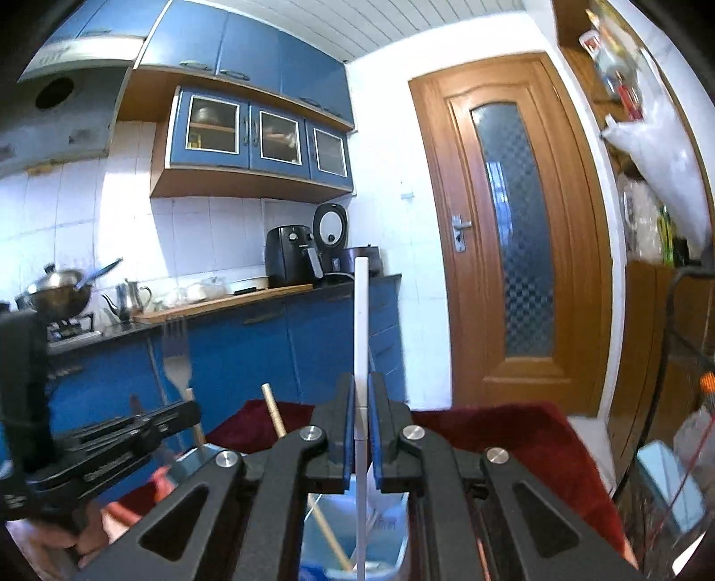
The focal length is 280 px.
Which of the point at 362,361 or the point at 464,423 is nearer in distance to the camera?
the point at 362,361

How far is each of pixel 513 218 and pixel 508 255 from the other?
179 millimetres

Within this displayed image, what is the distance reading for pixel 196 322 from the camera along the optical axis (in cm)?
65.0

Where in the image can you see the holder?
(397, 540)

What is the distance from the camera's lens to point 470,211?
3.870ft

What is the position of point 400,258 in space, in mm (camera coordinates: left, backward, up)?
(-231, -1485, 287)

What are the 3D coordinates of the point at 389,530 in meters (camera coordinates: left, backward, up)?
(-0.024, -0.155, -0.164)

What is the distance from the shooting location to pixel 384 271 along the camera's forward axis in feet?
5.084

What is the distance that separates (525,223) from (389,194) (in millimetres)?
753

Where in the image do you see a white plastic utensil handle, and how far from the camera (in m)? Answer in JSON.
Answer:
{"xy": [360, 321], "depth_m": 0.127}

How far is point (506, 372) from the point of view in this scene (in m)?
1.216

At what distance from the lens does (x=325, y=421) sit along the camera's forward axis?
85mm

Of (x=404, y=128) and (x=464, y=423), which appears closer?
(x=464, y=423)

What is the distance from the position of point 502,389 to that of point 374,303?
802 mm

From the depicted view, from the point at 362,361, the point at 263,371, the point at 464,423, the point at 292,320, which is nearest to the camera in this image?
the point at 362,361

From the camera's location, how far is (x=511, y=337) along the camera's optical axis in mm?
1187

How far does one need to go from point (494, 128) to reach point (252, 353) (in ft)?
4.739

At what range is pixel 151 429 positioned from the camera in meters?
0.120

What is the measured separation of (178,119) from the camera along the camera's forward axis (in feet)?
2.242
